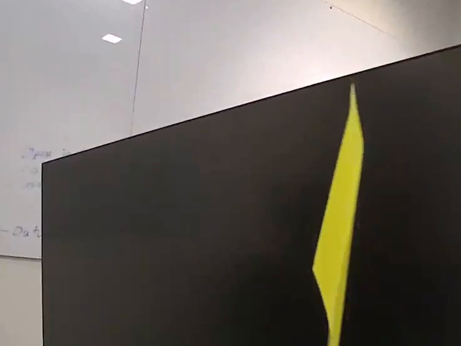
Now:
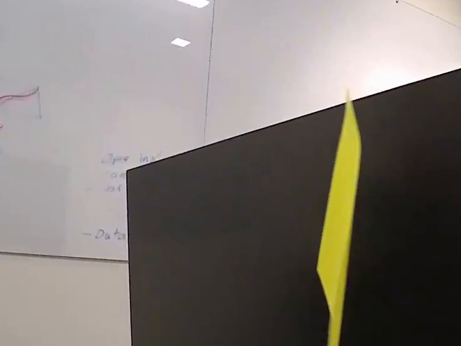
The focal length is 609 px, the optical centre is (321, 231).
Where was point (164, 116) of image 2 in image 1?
[90, 112]
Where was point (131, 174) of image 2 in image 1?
[46, 168]
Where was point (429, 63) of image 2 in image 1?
[362, 64]
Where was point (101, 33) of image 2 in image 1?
[27, 24]
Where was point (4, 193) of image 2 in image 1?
out of view
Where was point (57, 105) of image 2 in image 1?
out of view
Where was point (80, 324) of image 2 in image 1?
out of view
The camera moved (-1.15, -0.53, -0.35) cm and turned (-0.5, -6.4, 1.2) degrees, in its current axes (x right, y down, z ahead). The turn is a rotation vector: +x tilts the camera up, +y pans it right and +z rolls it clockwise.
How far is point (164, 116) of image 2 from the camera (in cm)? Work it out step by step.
In image 1: (90, 112)
Lens distortion: small
Corrected for the turn = (90, 112) rotated by (0.5, 6.4, -1.2) degrees = (162, 115)
Shift in x = 162 - 164 = -2 px, too small to triangulate
Depth ≈ 196.7 cm
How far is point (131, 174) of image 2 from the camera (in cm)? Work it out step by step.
In image 1: (46, 168)
Lens distortion: too large to triangulate
Depth ≈ 85.4 cm
